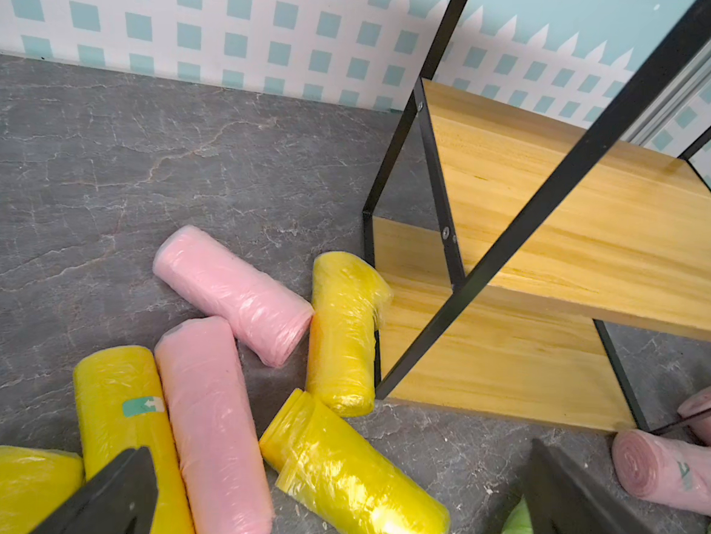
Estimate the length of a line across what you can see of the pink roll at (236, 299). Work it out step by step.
Actual size: about 13.7 cm
Opposite edges: (160, 248), (299, 341)
Apparent size = sqrt((299 - 160)^2 + (341 - 248)^2) = 167 px
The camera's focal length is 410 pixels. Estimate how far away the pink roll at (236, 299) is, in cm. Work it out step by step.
Distance from the camera = focal length * actual size / apparent size = 410 * 13.7 / 167 = 33.6 cm
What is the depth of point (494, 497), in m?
0.334
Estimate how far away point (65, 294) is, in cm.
33.5
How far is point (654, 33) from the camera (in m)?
0.668
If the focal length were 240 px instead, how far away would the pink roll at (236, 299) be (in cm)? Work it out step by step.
Distance from the camera = focal length * actual size / apparent size = 240 * 13.7 / 167 = 19.7 cm
